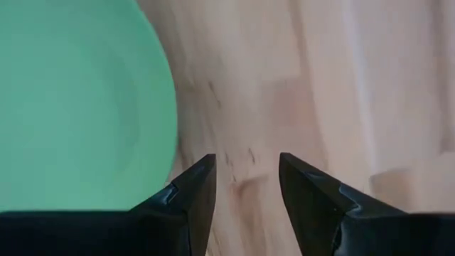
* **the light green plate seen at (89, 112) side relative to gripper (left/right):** left
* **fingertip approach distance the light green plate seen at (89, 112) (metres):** 0.10
